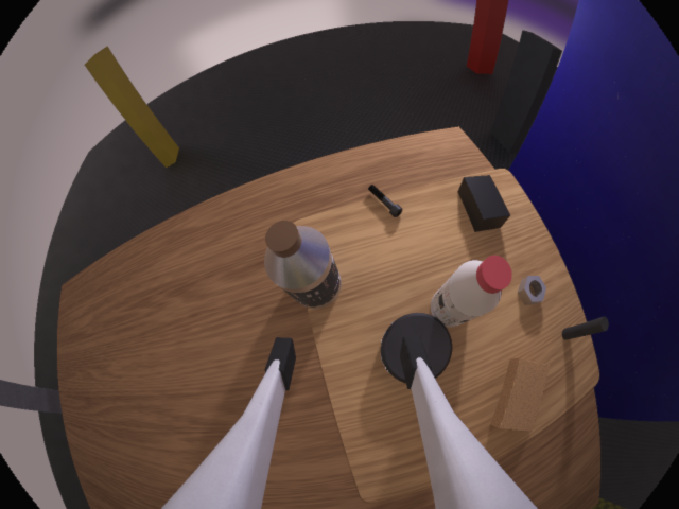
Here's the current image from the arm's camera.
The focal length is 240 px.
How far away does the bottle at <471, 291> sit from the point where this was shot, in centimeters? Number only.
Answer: 19.2
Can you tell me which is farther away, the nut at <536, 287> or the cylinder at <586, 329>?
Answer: nut
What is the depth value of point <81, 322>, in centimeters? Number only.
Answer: 36.3
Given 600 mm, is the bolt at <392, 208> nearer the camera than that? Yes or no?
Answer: Yes
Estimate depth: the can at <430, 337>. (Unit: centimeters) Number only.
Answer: 25.4
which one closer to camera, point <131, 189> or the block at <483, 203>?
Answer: block at <483, 203>
